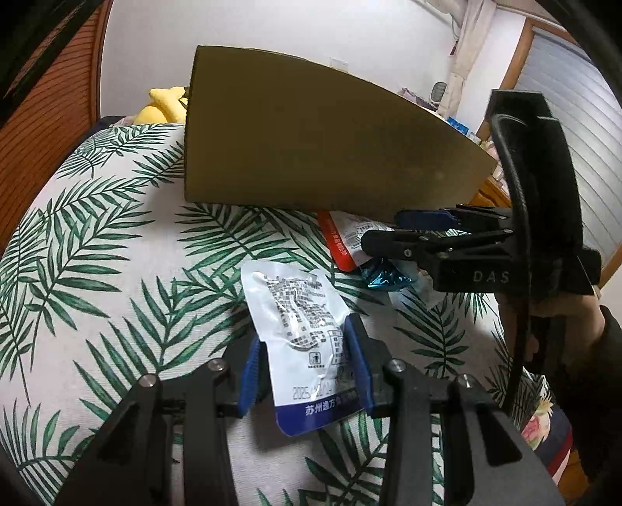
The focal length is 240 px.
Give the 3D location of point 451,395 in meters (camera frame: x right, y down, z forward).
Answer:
(0.050, 0.048, 0.063)

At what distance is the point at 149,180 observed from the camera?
17.7 centimetres

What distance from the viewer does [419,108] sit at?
13.9 centimetres

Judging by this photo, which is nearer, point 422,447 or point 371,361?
point 422,447

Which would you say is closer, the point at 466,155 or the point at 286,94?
the point at 286,94

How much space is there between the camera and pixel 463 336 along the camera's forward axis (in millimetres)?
169

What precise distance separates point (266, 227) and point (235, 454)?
154 mm

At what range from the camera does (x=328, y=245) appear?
0.624 feet

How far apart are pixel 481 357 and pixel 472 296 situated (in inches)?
2.97

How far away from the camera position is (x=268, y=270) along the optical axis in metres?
0.12

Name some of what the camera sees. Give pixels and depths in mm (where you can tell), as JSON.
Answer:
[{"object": "blue bottom band", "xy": [316, 411]}, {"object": "leaf-printed cloth", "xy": [97, 273]}, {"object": "brown cardboard box", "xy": [311, 136], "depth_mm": 152}, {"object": "yellow soft toy", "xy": [163, 105], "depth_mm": 547}]

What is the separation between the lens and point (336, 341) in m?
0.10

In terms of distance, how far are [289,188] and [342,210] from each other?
2.25 inches

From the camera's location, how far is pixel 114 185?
0.16m

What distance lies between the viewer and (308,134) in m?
0.15

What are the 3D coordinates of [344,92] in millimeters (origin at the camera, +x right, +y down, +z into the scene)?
(23, -107, 127)

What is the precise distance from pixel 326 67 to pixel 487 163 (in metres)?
0.20

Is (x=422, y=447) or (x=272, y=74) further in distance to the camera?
(x=272, y=74)
